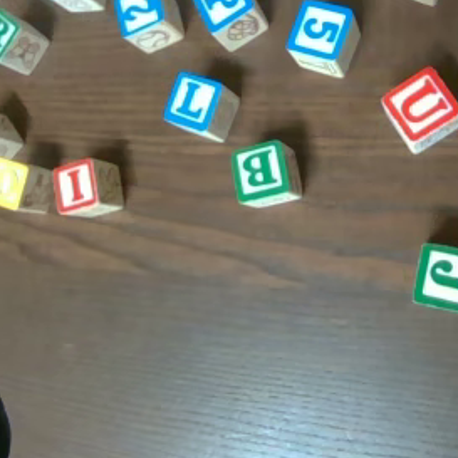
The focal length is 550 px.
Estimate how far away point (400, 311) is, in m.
0.300
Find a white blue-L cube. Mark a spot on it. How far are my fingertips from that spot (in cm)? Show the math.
Where the fingertips would meet: at (261, 414), depth ≈ 9.5 cm
White blue-L cube: at (203, 104), depth ≈ 31.4 cm
Forward = object depth - fingertip depth = 31.4 - 9.5 = 21.9 cm
Right of the fingertips ≈ -3.4 cm
Down from the fingertips ≈ -9.8 cm
Straight-line distance = sqrt(forward^2 + right^2 + down^2) = sqrt(21.9^2 + (-3.4)^2 + (-9.8)^2) = 24.2 cm
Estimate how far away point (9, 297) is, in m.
0.383
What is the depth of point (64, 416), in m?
0.362
